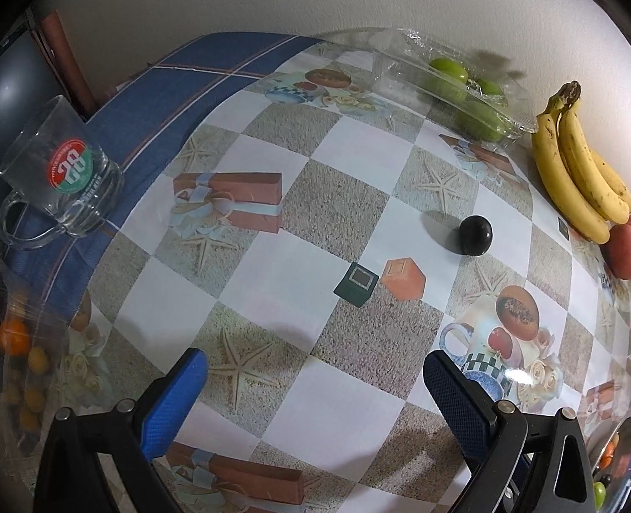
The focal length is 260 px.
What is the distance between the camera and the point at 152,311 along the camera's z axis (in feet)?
0.491

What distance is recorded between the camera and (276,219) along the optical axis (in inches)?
6.89

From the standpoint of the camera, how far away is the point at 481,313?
0.153 metres

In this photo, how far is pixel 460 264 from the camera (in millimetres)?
166

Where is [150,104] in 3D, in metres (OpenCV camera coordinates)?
(-0.208, -0.198, 0.242)

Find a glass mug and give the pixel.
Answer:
(61, 175)

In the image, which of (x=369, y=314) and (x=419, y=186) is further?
(x=419, y=186)

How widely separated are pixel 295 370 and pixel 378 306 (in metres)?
0.063

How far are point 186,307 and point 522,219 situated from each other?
0.927ft

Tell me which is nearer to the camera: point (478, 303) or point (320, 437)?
point (320, 437)

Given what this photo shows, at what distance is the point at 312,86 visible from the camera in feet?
0.777

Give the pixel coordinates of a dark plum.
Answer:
(476,235)

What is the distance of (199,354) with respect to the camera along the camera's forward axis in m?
0.097

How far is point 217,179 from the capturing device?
0.616ft

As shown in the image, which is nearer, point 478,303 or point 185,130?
point 478,303

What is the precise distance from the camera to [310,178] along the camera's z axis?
0.612 feet

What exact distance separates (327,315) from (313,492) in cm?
11.6

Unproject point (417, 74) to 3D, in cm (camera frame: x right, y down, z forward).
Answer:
(10.3, -18.7, 20.3)

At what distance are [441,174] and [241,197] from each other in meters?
0.161
